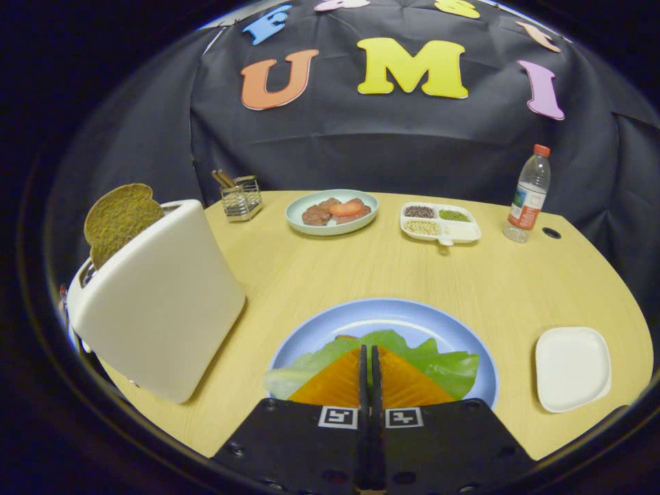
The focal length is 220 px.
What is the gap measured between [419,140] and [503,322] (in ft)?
2.08

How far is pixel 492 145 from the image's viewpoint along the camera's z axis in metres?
0.50

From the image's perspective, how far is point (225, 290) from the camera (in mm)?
236

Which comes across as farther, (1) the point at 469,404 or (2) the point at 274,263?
(2) the point at 274,263

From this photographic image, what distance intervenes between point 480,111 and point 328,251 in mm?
687

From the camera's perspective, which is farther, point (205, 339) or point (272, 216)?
point (272, 216)

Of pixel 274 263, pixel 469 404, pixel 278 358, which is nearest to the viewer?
pixel 469 404

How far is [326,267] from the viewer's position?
341 millimetres

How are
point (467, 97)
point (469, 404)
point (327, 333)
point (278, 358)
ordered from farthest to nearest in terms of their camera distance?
point (467, 97)
point (327, 333)
point (278, 358)
point (469, 404)

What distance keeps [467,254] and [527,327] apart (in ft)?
0.61

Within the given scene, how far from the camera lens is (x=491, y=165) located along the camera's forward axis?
0.54 meters

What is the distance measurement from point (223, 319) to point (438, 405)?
23.9 centimetres

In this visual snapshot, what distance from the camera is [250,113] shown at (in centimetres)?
64.2

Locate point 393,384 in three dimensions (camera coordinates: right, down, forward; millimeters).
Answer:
(27, 79, 87)

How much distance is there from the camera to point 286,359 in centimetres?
18.4

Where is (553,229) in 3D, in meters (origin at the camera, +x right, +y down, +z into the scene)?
(0.578, -0.062, 0.354)

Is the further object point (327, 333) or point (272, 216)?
point (272, 216)

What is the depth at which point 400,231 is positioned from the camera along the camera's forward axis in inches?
16.53

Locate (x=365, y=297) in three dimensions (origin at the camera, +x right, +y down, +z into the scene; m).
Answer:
(0.044, 0.074, 0.276)

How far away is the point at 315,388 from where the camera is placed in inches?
3.45

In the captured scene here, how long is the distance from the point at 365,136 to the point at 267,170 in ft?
1.25

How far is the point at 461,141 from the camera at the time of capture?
532 millimetres

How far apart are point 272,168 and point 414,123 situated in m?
0.52
